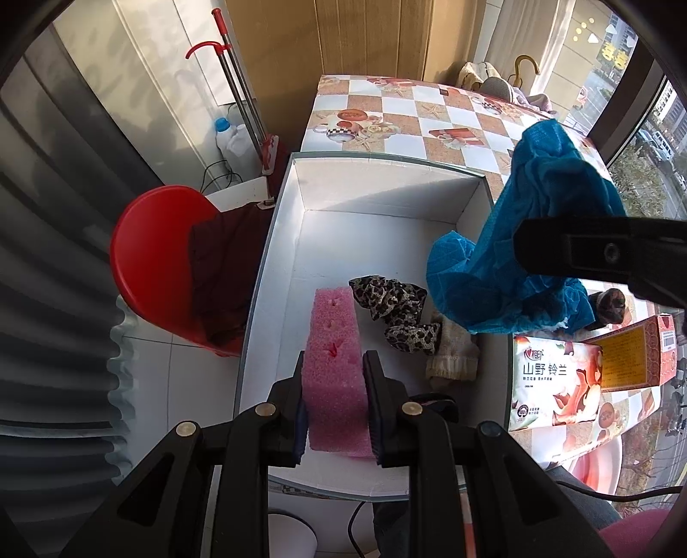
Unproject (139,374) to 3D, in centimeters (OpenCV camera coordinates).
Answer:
(-79.9, 33.2, 81.3)

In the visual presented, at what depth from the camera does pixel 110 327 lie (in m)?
0.76

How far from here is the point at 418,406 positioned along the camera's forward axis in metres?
0.08

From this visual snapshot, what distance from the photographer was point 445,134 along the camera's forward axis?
37.1 centimetres

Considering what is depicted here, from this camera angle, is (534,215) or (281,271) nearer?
(534,215)

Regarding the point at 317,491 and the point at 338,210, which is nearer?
the point at 317,491

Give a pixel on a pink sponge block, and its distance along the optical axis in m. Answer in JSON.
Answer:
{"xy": [337, 344], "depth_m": 0.098}

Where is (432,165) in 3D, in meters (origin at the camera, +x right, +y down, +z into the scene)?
(0.095, -0.127, 0.229)

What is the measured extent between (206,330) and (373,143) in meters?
0.51

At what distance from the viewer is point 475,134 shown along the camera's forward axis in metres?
0.37

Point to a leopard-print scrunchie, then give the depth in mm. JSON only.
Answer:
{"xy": [397, 311], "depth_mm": 232}

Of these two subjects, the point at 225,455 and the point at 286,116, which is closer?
the point at 225,455

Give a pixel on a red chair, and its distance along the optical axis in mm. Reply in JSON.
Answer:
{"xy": [159, 266], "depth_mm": 452}

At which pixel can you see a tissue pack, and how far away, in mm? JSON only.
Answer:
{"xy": [554, 378], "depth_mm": 184}

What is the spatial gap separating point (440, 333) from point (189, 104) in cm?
105.1

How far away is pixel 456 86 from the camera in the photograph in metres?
0.57

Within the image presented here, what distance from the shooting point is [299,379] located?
0.09 m

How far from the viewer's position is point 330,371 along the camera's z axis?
0.280ft

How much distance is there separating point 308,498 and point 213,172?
1262 mm

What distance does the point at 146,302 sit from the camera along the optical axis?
406 mm

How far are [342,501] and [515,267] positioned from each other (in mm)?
872

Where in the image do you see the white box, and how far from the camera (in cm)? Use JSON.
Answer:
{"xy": [387, 189], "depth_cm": 27.4}
